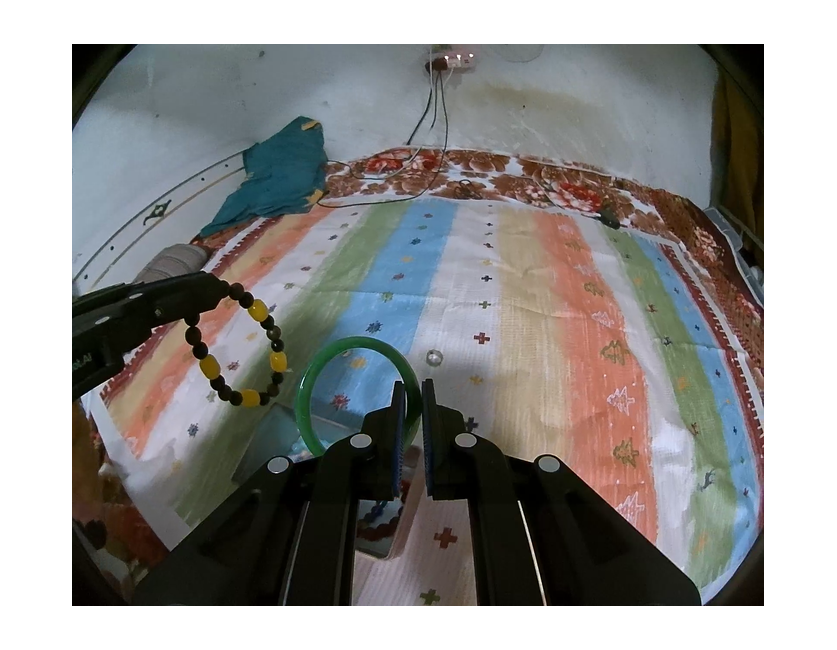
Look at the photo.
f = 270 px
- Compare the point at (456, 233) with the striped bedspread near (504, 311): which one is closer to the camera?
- The striped bedspread near (504, 311)
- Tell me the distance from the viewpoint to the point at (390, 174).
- 796 millimetres
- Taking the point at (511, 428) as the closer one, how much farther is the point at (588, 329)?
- 76 millimetres
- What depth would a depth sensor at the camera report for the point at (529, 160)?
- 713 millimetres
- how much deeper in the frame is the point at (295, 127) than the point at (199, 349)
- 691 millimetres
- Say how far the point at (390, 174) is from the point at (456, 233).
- 463 millimetres
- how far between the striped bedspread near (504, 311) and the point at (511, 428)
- 166 millimetres
